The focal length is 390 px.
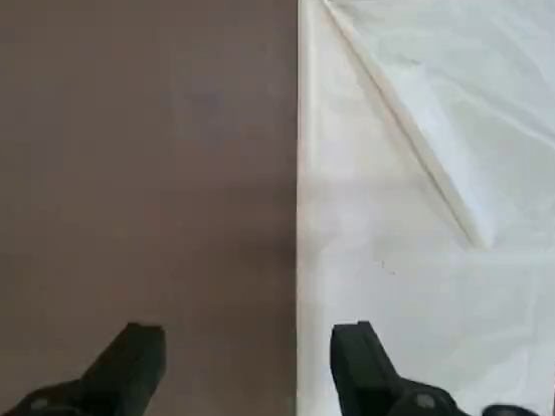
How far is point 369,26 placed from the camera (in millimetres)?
536

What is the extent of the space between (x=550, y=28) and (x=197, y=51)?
0.491 m

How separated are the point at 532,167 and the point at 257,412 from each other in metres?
0.589

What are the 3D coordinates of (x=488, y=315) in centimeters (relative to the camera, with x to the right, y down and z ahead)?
(33.9, 17.2, 62.3)

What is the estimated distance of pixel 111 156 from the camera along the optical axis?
1.901 feet

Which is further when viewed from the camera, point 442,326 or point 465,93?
point 442,326

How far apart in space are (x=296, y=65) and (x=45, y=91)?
1.204 ft

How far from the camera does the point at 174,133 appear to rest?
1.871 feet

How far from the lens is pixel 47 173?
58.7 centimetres

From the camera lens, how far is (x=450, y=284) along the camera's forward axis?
2.008 ft

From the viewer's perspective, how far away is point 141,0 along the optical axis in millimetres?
537

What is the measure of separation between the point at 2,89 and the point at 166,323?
1.407 feet

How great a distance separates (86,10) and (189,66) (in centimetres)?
16.2

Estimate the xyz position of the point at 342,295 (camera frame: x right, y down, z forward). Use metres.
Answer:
(0.102, 0.139, 0.616)

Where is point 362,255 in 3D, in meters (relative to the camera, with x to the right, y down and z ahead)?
(0.131, 0.074, 0.602)

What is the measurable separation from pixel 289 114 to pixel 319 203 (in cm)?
13.9

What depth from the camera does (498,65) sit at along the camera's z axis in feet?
1.783

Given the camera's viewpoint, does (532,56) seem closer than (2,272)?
Yes

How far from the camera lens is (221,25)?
541 millimetres

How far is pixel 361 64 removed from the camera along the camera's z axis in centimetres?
54.6

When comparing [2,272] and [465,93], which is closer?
[465,93]
